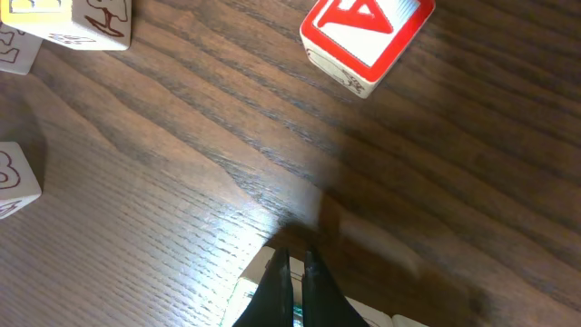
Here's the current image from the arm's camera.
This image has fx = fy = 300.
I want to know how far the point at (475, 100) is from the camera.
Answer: 10.9 centimetres
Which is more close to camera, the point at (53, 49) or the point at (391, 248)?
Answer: the point at (391, 248)
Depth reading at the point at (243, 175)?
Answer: 12.6 centimetres
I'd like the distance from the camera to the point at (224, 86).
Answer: 12.5 centimetres
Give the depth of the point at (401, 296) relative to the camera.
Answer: 11.8 centimetres
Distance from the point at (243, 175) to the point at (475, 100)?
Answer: 9.5 centimetres
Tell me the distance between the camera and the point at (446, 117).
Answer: 11.1 centimetres
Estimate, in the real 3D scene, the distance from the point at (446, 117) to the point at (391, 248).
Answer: 5.5 centimetres
